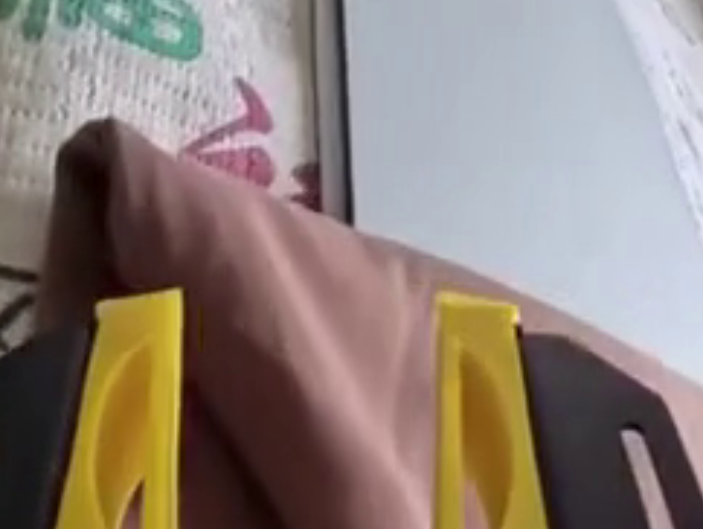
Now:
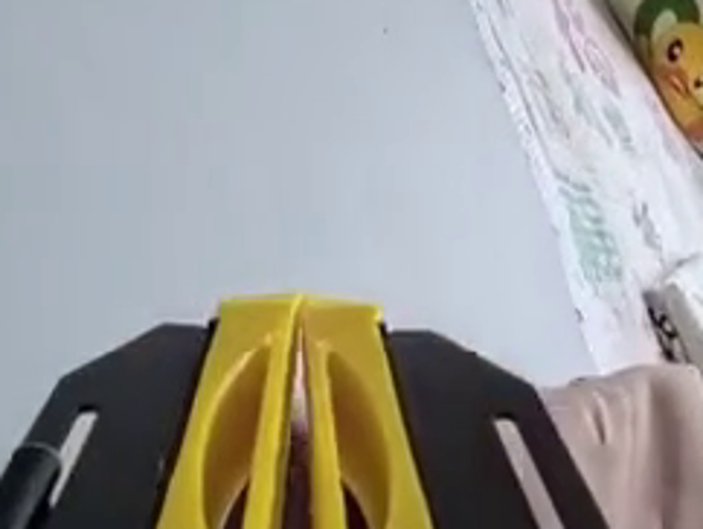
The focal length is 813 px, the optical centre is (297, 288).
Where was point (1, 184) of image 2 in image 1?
[415, 212]
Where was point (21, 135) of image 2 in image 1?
[422, 187]
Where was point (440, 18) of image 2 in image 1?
[654, 167]
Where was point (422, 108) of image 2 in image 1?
[642, 230]
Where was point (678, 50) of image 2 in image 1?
out of view
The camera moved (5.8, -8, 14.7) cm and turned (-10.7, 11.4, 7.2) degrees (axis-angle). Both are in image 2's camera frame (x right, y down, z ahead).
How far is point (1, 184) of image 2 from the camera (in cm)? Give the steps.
Same point in image 1: (415, 212)
Lens distortion: too large to triangulate
Depth by eye ≈ 23.0 cm
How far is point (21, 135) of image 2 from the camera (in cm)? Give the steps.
Same point in image 1: (422, 187)
Lens distortion: too large to triangulate
Depth by eye ≈ 24.3 cm
